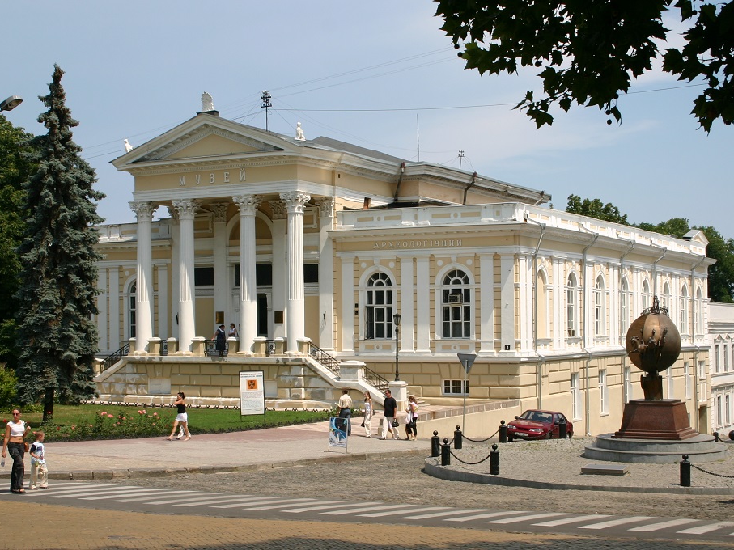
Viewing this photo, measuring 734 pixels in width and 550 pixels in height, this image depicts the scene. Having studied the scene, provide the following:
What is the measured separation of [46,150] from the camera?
41.2 meters

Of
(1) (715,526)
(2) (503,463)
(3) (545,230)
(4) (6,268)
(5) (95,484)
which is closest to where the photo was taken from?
(1) (715,526)

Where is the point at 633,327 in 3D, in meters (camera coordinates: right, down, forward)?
(7.81, 1.53, 32.67)

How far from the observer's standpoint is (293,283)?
162ft

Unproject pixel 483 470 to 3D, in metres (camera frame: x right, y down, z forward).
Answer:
(2.94, 4.93, 28.11)

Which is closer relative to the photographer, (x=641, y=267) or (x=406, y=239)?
(x=406, y=239)

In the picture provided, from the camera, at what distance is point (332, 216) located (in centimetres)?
5124

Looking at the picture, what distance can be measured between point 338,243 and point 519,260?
860 centimetres

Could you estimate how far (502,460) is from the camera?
101 ft

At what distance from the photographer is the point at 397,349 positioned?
46865 millimetres

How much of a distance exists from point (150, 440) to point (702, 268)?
4627 centimetres

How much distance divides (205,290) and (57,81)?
16.8 m

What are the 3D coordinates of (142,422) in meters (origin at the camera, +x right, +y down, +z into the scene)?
(-7.67, 5.06, 38.30)

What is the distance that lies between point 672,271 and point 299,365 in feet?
91.4

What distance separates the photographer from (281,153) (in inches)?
1915

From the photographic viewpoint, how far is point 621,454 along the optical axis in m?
29.7

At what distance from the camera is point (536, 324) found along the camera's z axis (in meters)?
48.7

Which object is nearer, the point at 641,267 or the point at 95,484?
the point at 95,484

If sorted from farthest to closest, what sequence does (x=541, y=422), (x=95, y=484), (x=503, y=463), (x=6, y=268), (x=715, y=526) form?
1. (x=6, y=268)
2. (x=541, y=422)
3. (x=503, y=463)
4. (x=95, y=484)
5. (x=715, y=526)

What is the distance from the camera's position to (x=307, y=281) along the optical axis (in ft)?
171

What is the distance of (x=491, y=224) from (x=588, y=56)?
3518cm

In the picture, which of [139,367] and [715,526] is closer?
[715,526]

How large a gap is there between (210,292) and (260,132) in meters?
9.96
